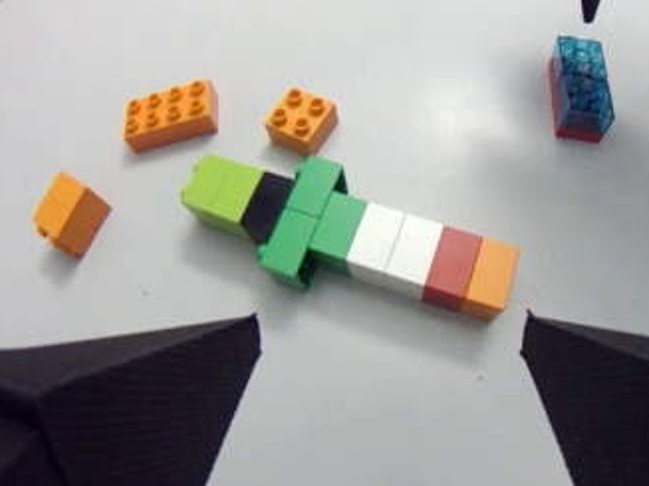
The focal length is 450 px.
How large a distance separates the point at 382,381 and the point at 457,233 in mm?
82

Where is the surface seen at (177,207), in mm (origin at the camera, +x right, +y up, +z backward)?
(-91, 21, -268)

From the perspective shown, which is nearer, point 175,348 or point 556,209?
point 175,348

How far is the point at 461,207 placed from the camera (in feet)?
0.79

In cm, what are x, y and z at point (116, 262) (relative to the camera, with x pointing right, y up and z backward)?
(-13.1, -1.4, -26.1)

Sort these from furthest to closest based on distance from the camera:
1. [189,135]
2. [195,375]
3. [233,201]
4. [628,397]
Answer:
[189,135]
[233,201]
[195,375]
[628,397]

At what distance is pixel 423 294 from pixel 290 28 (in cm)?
22.0

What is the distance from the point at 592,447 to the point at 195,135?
0.28 metres

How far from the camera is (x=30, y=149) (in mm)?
311

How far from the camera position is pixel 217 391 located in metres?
0.10

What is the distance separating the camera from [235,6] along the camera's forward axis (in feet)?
1.08

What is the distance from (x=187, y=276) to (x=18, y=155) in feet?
0.69

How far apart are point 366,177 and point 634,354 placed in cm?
20.5

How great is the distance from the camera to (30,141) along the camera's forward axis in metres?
0.31

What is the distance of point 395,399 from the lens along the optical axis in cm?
21.1

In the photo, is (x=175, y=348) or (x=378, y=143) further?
(x=378, y=143)

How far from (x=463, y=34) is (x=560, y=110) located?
3.76 inches

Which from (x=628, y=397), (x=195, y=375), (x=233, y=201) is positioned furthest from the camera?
(x=233, y=201)

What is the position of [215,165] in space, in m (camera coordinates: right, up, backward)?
(-0.060, 0.041, -0.236)

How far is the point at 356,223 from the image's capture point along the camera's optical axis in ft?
0.70

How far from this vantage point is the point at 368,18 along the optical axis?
0.30 m

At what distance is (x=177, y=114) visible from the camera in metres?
0.27
